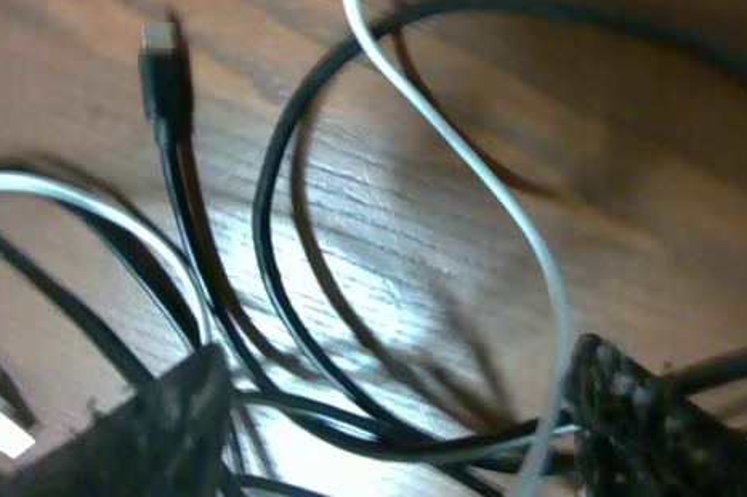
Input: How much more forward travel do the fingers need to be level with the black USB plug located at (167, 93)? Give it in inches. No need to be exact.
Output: About 3 inches along the axis.
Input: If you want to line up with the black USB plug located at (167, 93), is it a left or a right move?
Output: Hmm, left.
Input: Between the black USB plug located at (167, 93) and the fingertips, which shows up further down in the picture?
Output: In the picture, the fingertips appear further down.
